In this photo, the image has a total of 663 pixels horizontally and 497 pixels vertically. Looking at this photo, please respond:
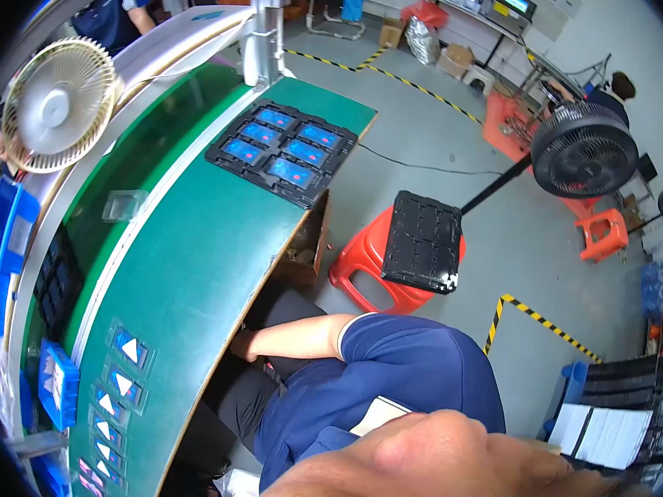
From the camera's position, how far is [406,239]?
69.6cm

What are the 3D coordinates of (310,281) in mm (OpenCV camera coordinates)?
(-87, 135, 1049)

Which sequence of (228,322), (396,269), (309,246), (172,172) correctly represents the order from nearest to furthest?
(228,322)
(172,172)
(396,269)
(309,246)

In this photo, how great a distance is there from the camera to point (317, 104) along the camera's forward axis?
0.55 metres

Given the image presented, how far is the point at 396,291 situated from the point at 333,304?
413mm

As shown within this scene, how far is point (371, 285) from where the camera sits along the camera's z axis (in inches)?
44.21

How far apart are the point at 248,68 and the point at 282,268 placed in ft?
2.34

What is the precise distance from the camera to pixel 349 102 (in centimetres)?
56.9

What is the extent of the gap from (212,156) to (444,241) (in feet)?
2.15

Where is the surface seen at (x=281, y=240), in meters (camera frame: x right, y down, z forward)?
(-0.089, -0.015, 0.449)

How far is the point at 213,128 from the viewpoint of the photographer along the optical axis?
502mm

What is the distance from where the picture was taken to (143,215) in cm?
44.2

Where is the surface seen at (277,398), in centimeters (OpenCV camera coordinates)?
(-10.5, 27.8, 40.9)

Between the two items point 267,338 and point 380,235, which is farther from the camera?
point 380,235

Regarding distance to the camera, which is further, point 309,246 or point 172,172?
point 309,246

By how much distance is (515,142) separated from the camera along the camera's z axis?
165.3 centimetres

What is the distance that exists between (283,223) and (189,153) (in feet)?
0.94

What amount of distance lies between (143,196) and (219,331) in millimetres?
345

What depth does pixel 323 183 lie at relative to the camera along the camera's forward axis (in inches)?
19.11

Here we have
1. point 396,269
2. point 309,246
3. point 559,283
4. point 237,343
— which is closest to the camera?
point 237,343

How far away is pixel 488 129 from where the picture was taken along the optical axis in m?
1.66

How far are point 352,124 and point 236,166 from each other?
0.898 ft

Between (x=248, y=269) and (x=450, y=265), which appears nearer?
(x=248, y=269)
